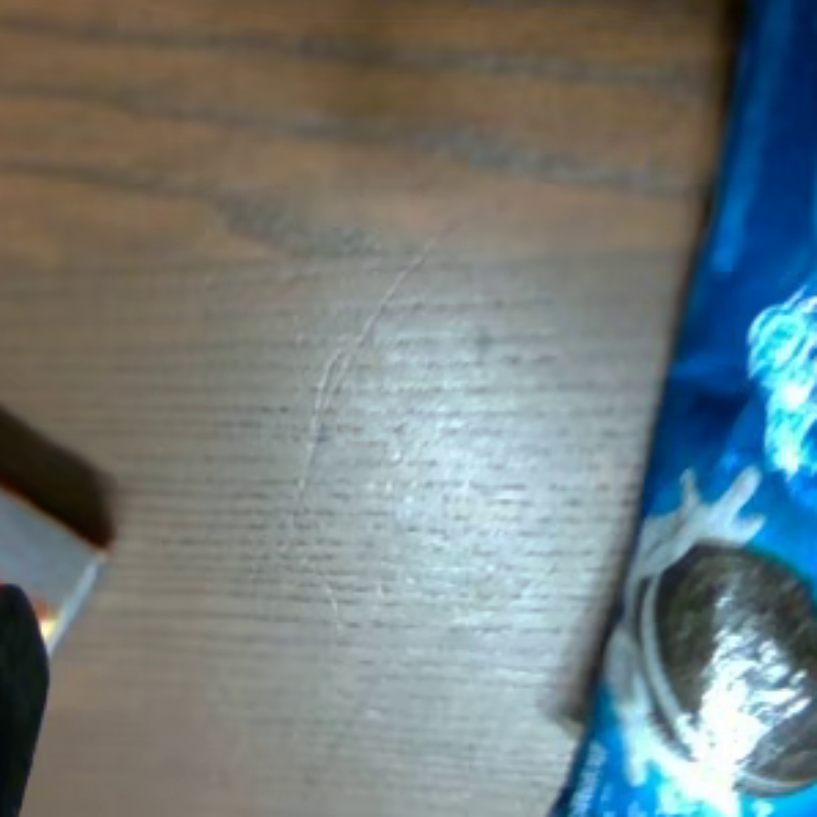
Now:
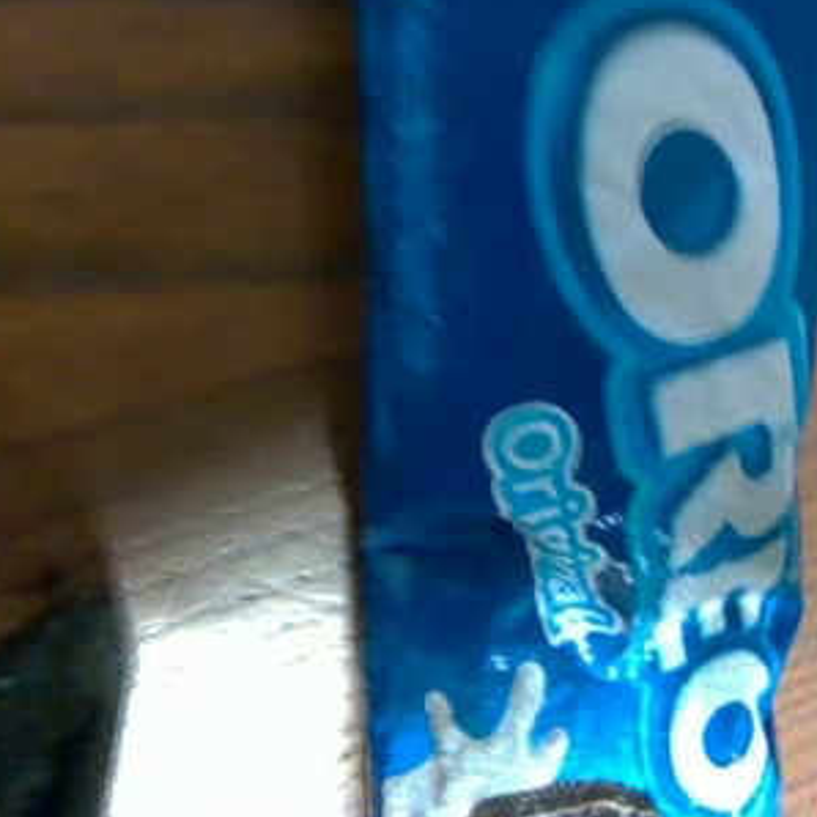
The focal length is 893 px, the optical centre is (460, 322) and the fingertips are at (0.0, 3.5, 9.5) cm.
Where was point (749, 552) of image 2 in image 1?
out of view
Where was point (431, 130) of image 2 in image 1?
[763, 133]
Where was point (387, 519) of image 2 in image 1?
[686, 359]
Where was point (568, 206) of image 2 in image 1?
out of view
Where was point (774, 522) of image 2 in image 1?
out of view
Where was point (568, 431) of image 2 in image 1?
[809, 331]
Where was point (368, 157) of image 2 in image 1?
[727, 130]
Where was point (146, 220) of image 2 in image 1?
[584, 144]
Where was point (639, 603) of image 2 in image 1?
out of view
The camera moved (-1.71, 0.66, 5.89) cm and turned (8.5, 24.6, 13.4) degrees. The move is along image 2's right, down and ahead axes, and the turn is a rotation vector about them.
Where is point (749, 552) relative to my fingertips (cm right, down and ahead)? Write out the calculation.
In image 1: out of view, so can't triangulate
Depth: about 9.8 cm
Right of the camera = (x - centre x) * depth / focal length = (749 - 460) * 9.8 / 893 = 3.2 cm
Down from the camera = (y - centre y) * depth / focal length = (552 - 322) * 9.8 / 893 = 2.5 cm
From the fingertips = (right, down, depth) - fingertips = (3.2, 2.5, 9.8) - (0.0, 3.5, 9.5) = (3.2, -1.0, 0.3) cm
Would the fingertips close on that exact spot? maybe
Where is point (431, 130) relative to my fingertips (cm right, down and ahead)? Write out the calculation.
In image 1: (763, 133)
Lens distortion: small
With the camera's turn undone = (763, 133) rotated by (-8.5, -24.6, -13.4) degrees = (336, 257)
Shift in y = 257 - 130 = 127 px
Pixels from centre = 257 - 322 = -65 px
Depth = (focal length * move down - pixels from centre * move ahead) / shift = (893 * 0.66 - (-65) * 5.89) / 127 = (589.38 - (-382.85)) / 127 = 972.23 / 127 = 7.7 cm
Right of the camera = (x - centre x) * depth / focal length = (431 - 460) * 7.7 / 893 = -0.3 cm
Down from the camera = (y - centre y) * depth / focal length = (130 - 322) * 7.7 / 893 = -1.7 cm
From the fingertips = (right, down, depth) - fingertips = (-0.3, -1.7, 7.7) - (0.0, 3.5, 9.5) = (-0.3, -5.2, -1.8) cm
Would the fingertips close on that exact spot? no
